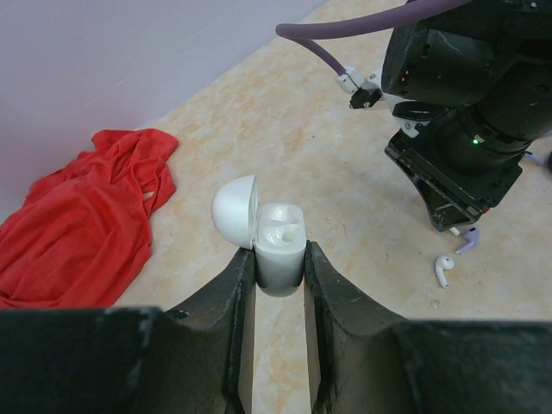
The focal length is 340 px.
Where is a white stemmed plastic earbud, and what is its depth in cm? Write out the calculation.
Position in the image: (445, 263)
Endpoints: (439, 282), (447, 256)
Size in pixels = √((447 - 439)² + (282 - 256)²) = 27 px
True size ≈ 2.8 cm
Depth = focal length · true size / size in pixels = 340 · 2.8 / 27 = 35.3 cm
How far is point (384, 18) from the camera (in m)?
0.17
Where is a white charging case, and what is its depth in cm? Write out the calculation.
Position in the image: (271, 230)
Endpoints: (231, 181), (302, 278)
Size in pixels = √((302 - 231)² + (278 - 181)²) = 120 px
True size ≈ 4.8 cm
Depth = focal length · true size / size in pixels = 340 · 4.8 / 120 = 13.6 cm
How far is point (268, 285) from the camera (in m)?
0.13
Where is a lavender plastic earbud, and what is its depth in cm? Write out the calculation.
Position in the image: (470, 236)
Endpoints: (455, 252), (478, 229)
Size in pixels = √((478 - 455)² + (252 - 229)²) = 33 px
True size ≈ 3.2 cm
Depth = focal length · true size / size in pixels = 340 · 3.2 / 33 = 33.0 cm
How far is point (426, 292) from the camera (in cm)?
33.4
